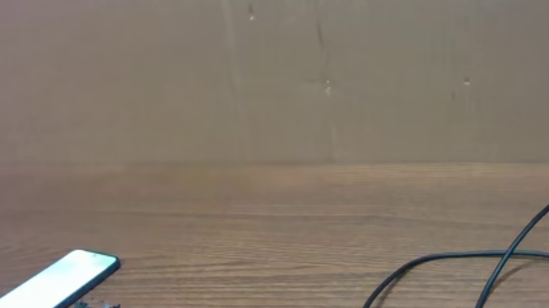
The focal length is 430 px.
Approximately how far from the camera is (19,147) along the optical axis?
0.892 m

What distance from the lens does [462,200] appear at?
1.588ft

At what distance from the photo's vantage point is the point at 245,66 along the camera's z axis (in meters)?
0.657

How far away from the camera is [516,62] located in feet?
1.682

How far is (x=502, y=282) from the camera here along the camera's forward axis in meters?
0.345

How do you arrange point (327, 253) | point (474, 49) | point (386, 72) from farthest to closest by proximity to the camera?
point (386, 72)
point (474, 49)
point (327, 253)

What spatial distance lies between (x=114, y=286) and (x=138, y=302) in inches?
1.88

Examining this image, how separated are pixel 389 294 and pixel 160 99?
51.3 cm

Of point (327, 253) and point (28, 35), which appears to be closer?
point (327, 253)

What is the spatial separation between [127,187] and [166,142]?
10.5 centimetres

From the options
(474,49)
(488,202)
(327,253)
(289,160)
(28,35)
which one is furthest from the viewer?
(28,35)

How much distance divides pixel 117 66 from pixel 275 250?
1.487 feet

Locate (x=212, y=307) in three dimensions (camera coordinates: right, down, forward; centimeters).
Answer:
(-5.5, 13.9, 39.1)

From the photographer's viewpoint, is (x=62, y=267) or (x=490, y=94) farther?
(x=490, y=94)

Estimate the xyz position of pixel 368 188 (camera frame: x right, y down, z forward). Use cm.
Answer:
(12.5, 4.5, 55.6)

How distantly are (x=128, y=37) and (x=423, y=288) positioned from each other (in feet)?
1.922

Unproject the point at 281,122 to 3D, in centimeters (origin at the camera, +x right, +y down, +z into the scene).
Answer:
(1.2, -4.8, 66.6)

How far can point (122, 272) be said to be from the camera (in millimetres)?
471

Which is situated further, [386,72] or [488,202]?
[386,72]

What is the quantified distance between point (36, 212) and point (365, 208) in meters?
0.481

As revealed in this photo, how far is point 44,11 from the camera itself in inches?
29.77

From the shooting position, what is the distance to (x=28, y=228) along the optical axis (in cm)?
61.6

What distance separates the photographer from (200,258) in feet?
1.546
